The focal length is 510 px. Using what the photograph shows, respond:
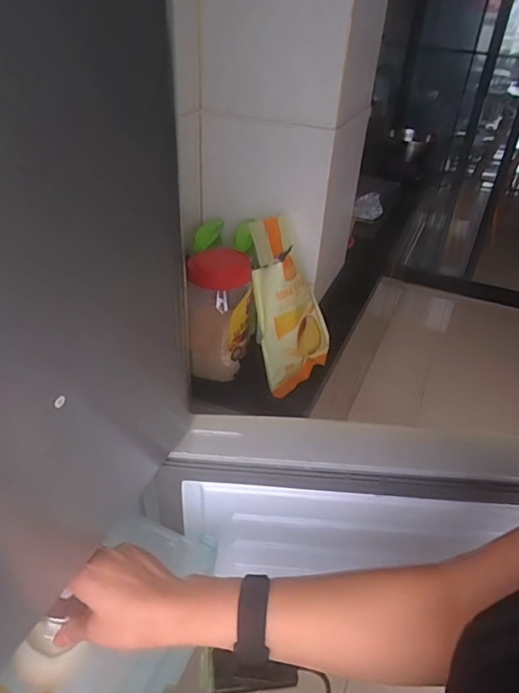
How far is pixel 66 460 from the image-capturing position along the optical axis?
52.7cm

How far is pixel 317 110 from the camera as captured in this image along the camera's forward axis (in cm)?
108.9

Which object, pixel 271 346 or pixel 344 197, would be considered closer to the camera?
pixel 271 346

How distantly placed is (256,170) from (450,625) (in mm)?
881

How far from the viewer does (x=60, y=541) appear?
0.437 metres

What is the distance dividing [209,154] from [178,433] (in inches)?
26.09

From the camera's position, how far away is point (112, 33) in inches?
14.93

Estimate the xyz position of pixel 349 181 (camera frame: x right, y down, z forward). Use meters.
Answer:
(0.215, -0.395, 1.221)

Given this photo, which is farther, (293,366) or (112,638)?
(293,366)

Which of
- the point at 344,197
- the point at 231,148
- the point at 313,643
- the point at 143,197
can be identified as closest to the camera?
the point at 313,643

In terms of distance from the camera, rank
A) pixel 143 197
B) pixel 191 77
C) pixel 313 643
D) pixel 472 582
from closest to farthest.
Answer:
1. pixel 472 582
2. pixel 313 643
3. pixel 143 197
4. pixel 191 77

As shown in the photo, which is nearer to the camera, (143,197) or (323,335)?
(143,197)

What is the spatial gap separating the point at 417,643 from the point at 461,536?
9.42 inches

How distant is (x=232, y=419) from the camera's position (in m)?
0.563

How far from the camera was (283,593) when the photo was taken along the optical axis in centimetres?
40.1

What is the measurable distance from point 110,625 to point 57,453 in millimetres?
191

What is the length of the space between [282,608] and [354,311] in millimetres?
1739

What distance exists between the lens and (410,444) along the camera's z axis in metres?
0.546

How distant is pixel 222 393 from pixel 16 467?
58.9 centimetres

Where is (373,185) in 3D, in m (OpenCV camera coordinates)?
(0.493, -0.697, 2.205)

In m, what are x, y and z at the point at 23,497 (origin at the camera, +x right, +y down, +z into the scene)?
(-0.235, 0.150, 0.506)

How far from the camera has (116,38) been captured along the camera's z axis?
0.380 m

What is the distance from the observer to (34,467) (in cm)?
51.6
